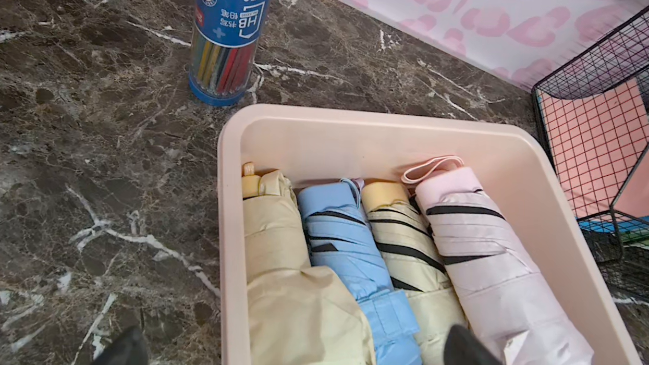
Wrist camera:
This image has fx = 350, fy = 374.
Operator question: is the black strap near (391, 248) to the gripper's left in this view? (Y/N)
N

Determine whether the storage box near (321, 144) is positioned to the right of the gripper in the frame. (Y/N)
Y

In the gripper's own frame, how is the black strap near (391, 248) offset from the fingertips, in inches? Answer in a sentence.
Using the gripper's own axes, the move from the fingertips to the black strap near (391, 248) is 3.4 inches to the right, 5.1 inches down and 6.9 inches forward.

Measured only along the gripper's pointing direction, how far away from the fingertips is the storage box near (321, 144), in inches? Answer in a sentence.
In the pointing direction, the distance still to close between the jaws and the storage box near (321, 144) is 7.4 inches.

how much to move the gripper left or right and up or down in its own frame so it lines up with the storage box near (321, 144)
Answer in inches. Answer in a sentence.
The in-plane displacement from the gripper axis to the storage box near (321, 144) amounts to 0.9 inches to the right and 1.5 inches down.

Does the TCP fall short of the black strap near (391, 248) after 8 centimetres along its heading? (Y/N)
Y

